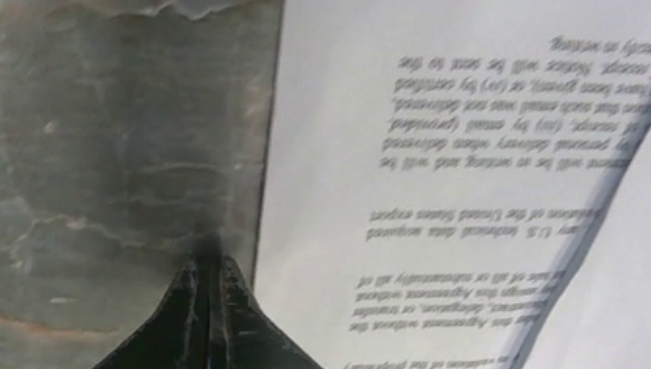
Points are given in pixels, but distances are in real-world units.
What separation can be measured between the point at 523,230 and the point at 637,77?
41 millimetres

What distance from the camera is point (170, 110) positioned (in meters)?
0.130

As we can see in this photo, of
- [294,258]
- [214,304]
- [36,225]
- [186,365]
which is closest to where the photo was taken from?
[186,365]

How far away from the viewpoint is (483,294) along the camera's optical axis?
0.173 metres

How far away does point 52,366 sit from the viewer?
0.489 feet

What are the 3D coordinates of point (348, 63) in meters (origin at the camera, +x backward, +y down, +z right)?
(-0.136, -0.024, 0.004)

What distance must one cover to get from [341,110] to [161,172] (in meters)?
0.039

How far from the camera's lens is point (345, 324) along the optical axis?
166 millimetres

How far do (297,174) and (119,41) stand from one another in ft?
0.151

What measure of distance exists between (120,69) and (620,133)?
11.0cm

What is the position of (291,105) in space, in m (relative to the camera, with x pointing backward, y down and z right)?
(-0.137, -0.016, -0.007)

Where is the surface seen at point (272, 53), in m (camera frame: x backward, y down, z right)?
(-0.131, -0.025, -0.011)

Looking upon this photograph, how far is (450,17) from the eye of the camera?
5.44 inches

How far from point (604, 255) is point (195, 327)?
117mm

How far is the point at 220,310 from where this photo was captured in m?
0.108

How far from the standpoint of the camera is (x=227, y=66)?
130mm

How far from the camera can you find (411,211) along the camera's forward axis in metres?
0.156

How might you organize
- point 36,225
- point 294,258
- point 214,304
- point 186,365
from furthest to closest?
point 294,258, point 36,225, point 214,304, point 186,365

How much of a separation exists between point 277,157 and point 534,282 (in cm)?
7.6

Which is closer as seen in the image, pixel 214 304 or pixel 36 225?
pixel 214 304

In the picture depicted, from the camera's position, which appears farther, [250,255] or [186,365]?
[250,255]

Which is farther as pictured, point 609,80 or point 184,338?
point 609,80

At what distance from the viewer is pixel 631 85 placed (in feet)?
0.515
